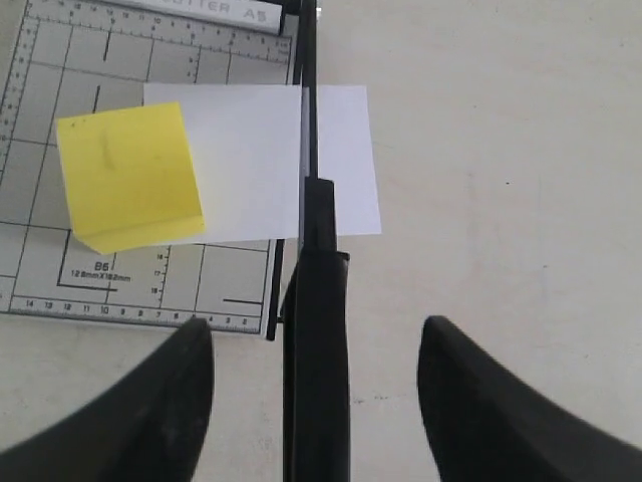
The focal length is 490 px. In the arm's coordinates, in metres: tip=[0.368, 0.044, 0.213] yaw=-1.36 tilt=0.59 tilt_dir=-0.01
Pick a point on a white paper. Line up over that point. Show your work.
White paper: pixel (244, 128)
Spot straight below the gripper: (291, 342)
Offset right in the picture ≈ -0.021 m
Offset up in the picture ≈ 0.133 m
Picture right, in the arm's axes = (cos(yaw), sin(yaw)) = (cos(-1.36), sin(-1.36)) = (0.209, -0.978)
Picture up, in the arm's axes = (-sin(yaw), cos(yaw)) = (0.978, 0.209)
Move = offset right × picture right + offset up × picture up = -0.021 × (0.209, -0.978) + 0.133 × (0.978, 0.209) = (0.126, 0.048) m
Target = tip + move = (0.368, 0.044) + (0.126, 0.048) = (0.494, 0.092) m
Length of the move = √(0.126² + 0.048²) = 0.135 m
Already lined up (within 0.02 m)? 0.135 ≥ 0.02, so no
